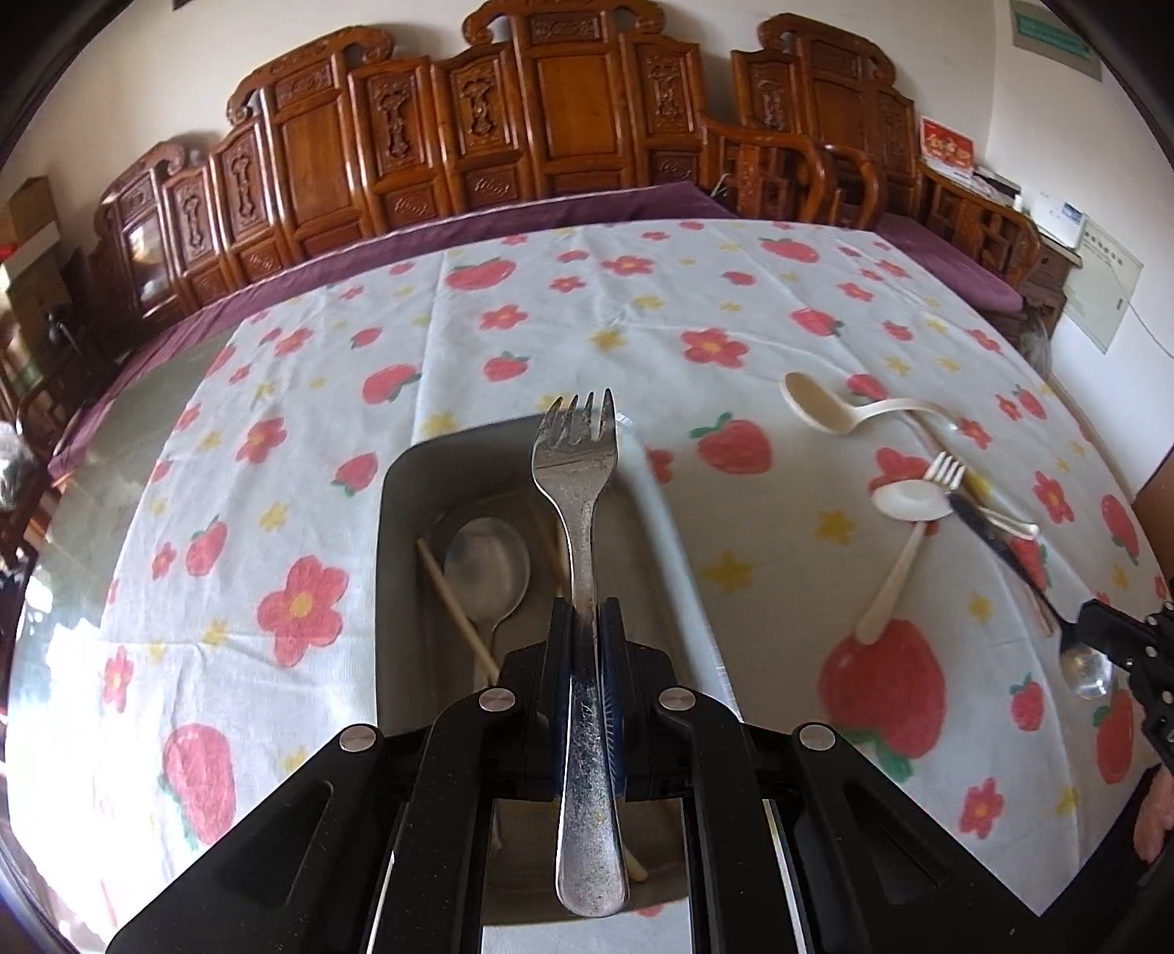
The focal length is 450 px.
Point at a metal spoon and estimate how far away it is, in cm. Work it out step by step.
Pixel: (486, 561)
Edges: (458, 599), (529, 560)
Apparent span = sqrt((529 - 458)^2 + (599 - 560)^2) = 81 px
Real span: about 3.9 cm
Distance = focal length * real span / apparent span = 450 * 3.9 / 81 = 21.7 cm
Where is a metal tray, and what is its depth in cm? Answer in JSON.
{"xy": [454, 478], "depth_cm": 22.9}
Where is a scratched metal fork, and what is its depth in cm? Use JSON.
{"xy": [572, 465], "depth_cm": 14.5}
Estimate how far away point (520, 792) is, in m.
0.065
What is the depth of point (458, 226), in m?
0.873
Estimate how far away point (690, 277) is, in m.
0.409
